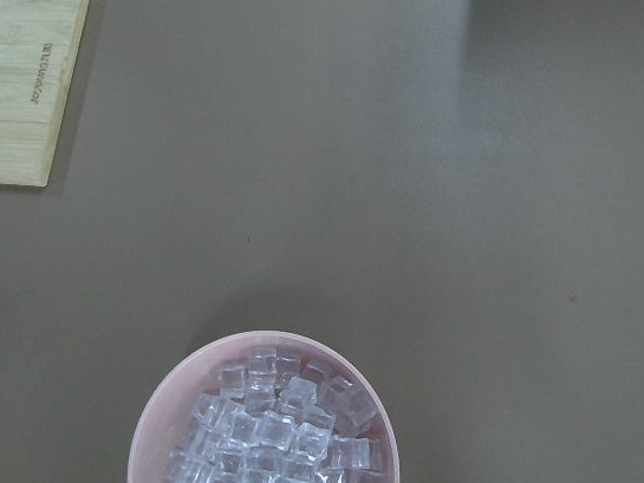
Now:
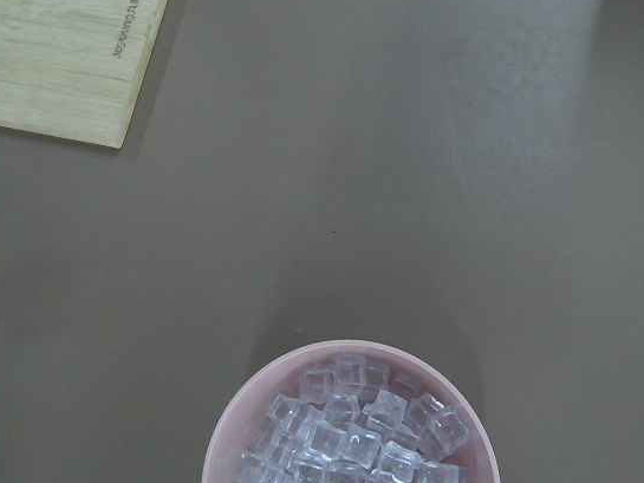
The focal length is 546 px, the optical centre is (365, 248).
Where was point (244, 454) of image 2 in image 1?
[172, 452]
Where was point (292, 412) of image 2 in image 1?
[213, 407]
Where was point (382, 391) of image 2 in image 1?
[293, 378]
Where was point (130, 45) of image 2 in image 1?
[46, 90]
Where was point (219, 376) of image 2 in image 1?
[153, 387]
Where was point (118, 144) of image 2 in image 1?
[43, 183]
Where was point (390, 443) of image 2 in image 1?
[304, 424]
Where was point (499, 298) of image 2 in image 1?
[403, 281]
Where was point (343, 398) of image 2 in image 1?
[260, 389]
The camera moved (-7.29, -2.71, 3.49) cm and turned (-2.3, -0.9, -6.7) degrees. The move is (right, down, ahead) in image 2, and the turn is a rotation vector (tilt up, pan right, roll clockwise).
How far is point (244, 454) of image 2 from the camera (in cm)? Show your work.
Match in image 1: (172, 452)
Lens distortion: small
Without the rotation = (172, 452) rotated by (2.3, 0.9, 6.7) degrees = (163, 404)
Shift in x = 163 - 244 = -81 px
Pixels from centre = 163 - 365 = -202 px
Depth = (focal length * move right - pixels from centre * move ahead) / shift = (546 * (-7.29) - (-202) * 3.49) / (-81) = (-3980.34 - (-704.98)) / (-81) = -3275.36 / (-81) = 40.4 cm
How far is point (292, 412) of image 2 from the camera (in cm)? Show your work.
Match in image 1: (213, 407)
Lens distortion: small
Without the rotation = (213, 407) rotated by (2.3, 0.9, 6.7) degrees = (208, 365)
Shift in x = 208 - 292 = -84 px
Pixels from centre = 208 - 365 = -157 px
Depth = (focal length * move right - pixels from centre * move ahead) / shift = (546 * (-7.29) - (-157) * 3.49) / (-84) = (-3980.34 - (-547.93)) / (-84) = -3432.41 / (-84) = 40.9 cm
